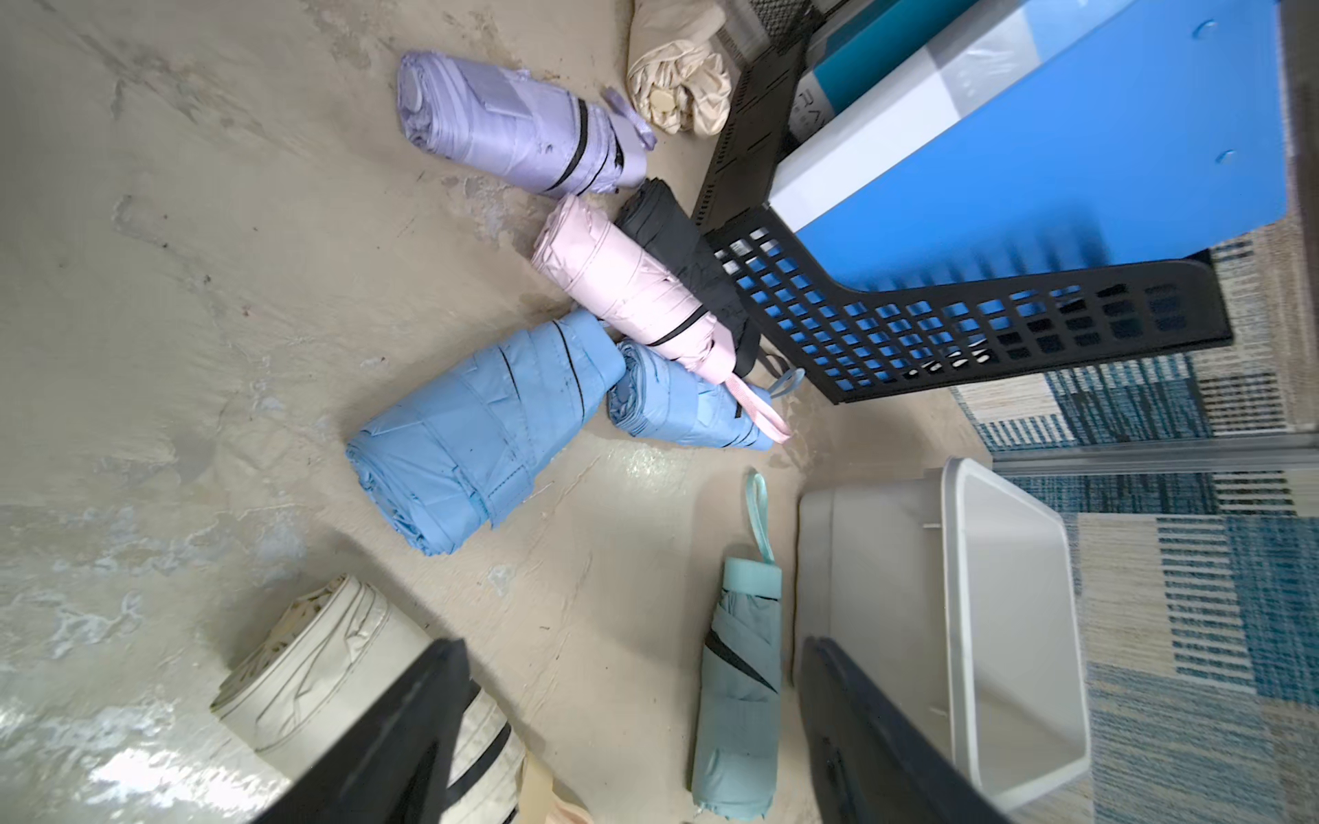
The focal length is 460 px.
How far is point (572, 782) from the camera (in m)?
0.28
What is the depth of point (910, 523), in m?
0.35
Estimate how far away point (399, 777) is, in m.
0.06
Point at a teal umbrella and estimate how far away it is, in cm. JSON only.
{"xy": [736, 685], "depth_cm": 32.9}
